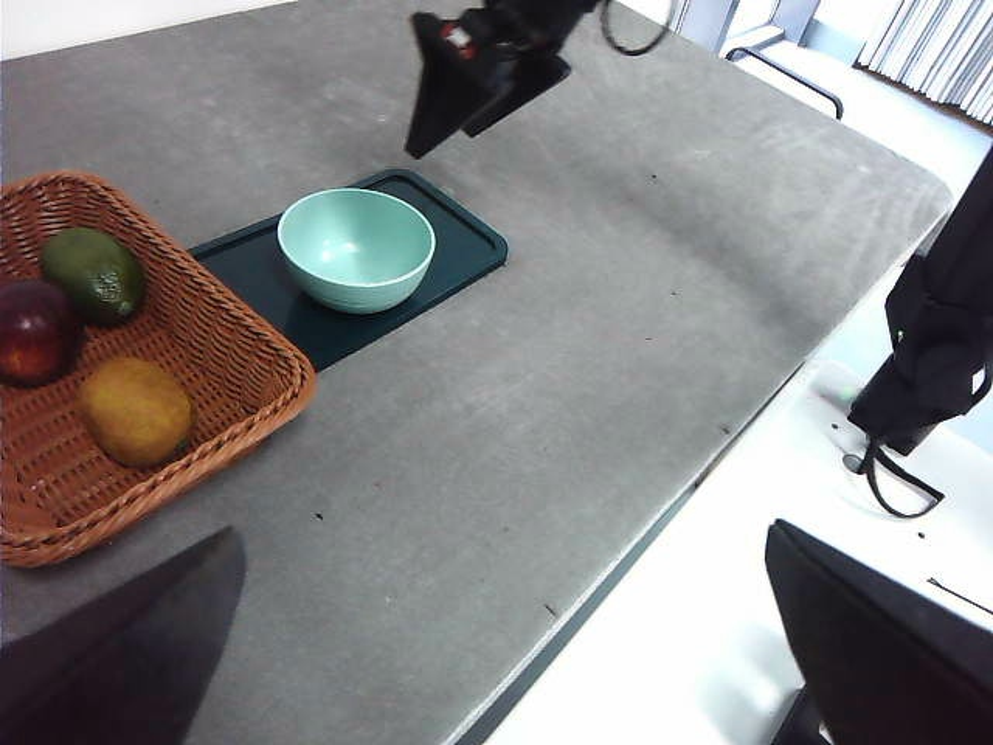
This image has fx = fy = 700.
Measured against the yellowish fruit and the dark red fruit, the gripper tips sit closer to the yellowish fruit.
Counting only the direction the gripper points, the brown wicker basket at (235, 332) is ahead of the jaw tips by 13.7 in.
